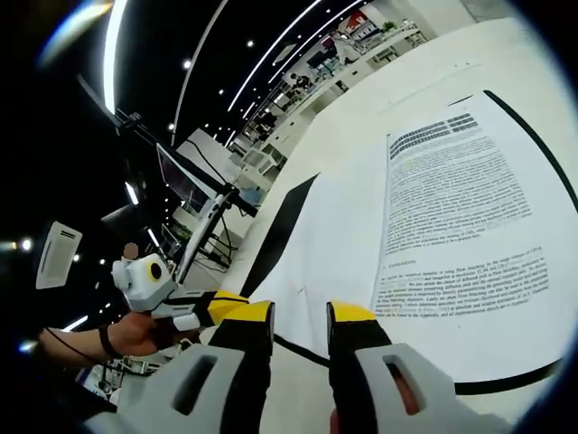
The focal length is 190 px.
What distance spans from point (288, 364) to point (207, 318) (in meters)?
0.11

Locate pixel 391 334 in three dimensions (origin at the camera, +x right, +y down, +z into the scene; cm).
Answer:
(6.4, 7.7, 10.1)

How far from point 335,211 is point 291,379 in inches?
8.46

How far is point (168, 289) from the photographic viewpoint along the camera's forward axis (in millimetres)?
222

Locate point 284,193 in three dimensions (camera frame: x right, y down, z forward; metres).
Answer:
(-0.031, -0.076, 0.513)

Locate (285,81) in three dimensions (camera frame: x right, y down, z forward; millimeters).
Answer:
(-306, -4075, 4513)

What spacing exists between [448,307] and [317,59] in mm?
5935

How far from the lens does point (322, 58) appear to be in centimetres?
382.3

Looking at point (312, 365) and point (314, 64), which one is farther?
point (314, 64)

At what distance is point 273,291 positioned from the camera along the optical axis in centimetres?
25.8

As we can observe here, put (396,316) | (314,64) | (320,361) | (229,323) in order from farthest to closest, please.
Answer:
(314,64) > (320,361) > (396,316) > (229,323)

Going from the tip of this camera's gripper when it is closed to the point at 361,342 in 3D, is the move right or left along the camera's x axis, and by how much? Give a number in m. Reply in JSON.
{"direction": "right", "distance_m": 0.024}

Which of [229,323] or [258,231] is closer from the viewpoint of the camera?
[229,323]

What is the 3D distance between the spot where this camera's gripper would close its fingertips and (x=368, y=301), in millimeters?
53

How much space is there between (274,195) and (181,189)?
33.2 centimetres

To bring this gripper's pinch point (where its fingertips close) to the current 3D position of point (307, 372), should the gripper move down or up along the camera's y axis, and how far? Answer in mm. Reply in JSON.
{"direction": "down", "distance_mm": 78}

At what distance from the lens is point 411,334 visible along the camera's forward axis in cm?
8.9

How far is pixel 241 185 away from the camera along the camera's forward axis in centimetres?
411.0

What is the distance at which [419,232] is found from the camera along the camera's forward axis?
0.431 ft

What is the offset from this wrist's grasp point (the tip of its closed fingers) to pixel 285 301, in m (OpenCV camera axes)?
(-0.017, 0.037, 0.096)

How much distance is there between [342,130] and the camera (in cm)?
45.9

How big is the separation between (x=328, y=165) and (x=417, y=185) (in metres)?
0.25

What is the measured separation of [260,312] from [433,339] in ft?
0.34

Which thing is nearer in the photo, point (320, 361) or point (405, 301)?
point (405, 301)

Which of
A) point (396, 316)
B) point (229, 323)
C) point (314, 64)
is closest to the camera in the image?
point (229, 323)

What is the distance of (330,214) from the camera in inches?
10.32

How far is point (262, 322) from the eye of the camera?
0.251 ft
